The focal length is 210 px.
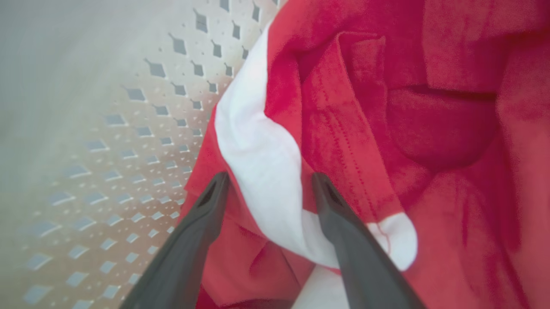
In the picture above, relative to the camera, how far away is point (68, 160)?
0.329 feet

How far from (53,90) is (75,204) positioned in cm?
6.9

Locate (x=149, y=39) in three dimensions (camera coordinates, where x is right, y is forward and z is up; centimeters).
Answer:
(-6.0, 9.7, 5.9)

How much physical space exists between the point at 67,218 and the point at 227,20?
0.146 metres

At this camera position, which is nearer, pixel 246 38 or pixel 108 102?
pixel 108 102

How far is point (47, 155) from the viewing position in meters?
0.090

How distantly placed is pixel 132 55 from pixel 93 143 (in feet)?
0.168

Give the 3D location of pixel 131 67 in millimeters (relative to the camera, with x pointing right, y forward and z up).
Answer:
(-70, 99, 47)

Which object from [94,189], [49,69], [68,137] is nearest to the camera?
[49,69]

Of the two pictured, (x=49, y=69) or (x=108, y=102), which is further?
(x=108, y=102)

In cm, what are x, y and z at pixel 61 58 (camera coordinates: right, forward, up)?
(-8.1, 7.4, 4.0)

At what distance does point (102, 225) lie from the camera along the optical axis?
131 millimetres

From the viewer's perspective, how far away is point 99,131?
106 millimetres

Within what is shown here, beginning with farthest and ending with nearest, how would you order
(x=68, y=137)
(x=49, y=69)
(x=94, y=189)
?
(x=94, y=189)
(x=68, y=137)
(x=49, y=69)

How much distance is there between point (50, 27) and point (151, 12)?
3.9 centimetres

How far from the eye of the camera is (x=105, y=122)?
0.105m

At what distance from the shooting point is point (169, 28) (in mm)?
101

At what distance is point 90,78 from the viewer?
8.8 centimetres

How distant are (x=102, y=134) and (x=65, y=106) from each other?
24mm

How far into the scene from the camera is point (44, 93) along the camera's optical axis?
76mm

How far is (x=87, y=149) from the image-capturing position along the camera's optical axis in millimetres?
106

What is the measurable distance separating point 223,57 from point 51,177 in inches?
4.44

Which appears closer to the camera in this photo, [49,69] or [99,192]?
[49,69]
